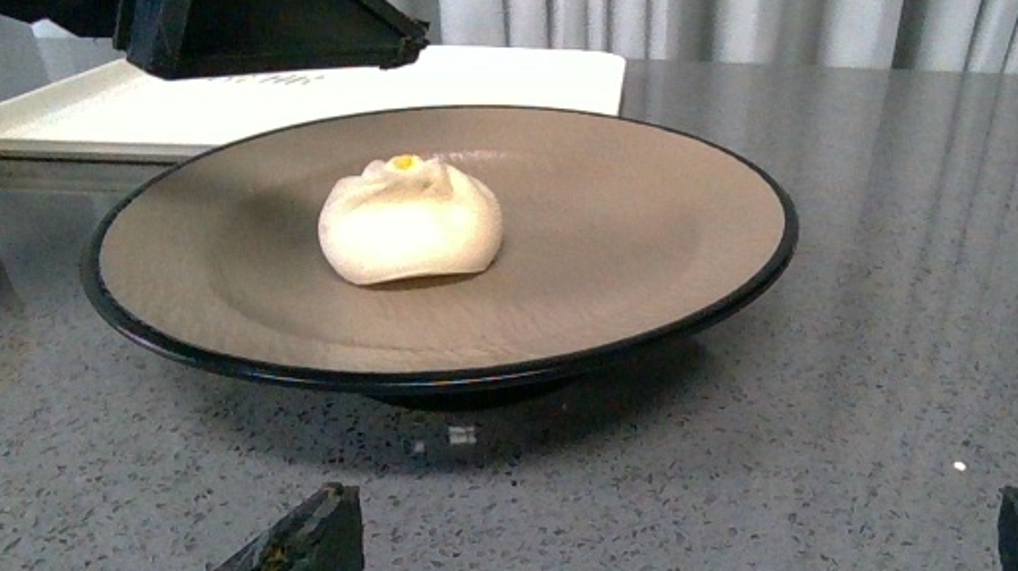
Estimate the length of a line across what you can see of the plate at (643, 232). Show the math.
Real size ≈ 20.3 cm
Opposite edges: (86, 283), (795, 219)
Apparent size = √((795 - 86)² + (283 - 219)²) = 712 px
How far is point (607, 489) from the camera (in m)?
0.213
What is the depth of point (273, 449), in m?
0.225
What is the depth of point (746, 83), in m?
0.625
